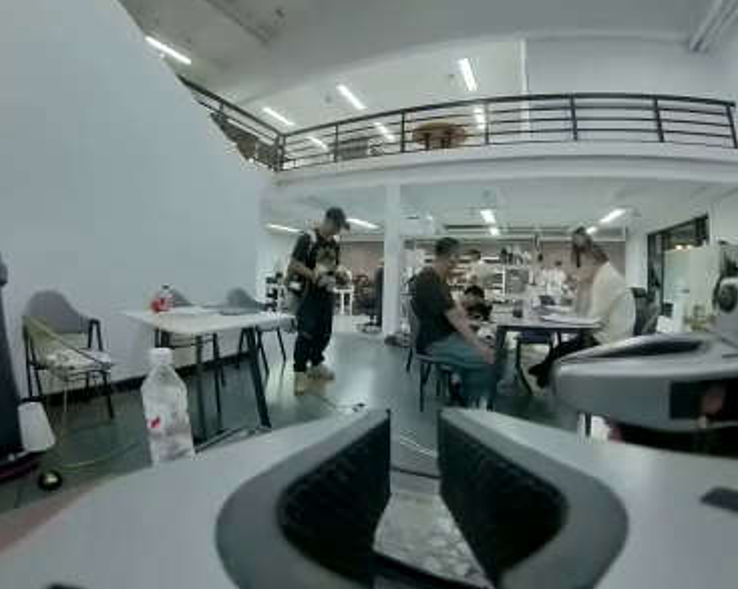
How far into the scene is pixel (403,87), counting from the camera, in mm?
6037 mm
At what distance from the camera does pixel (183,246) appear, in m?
2.489 m
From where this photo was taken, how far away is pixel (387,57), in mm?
4400 mm
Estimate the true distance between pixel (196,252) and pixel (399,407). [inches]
87.0 in
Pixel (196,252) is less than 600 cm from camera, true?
yep
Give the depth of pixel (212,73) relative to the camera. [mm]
5901 mm
